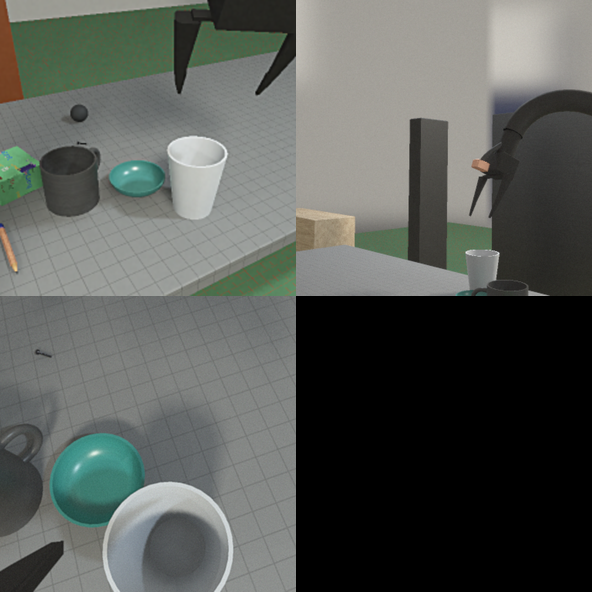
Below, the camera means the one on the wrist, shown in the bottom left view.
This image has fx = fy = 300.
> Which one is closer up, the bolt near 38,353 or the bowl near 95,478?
the bowl
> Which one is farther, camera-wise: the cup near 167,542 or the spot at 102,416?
the spot at 102,416
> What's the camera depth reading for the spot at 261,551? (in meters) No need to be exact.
approx. 0.30 m
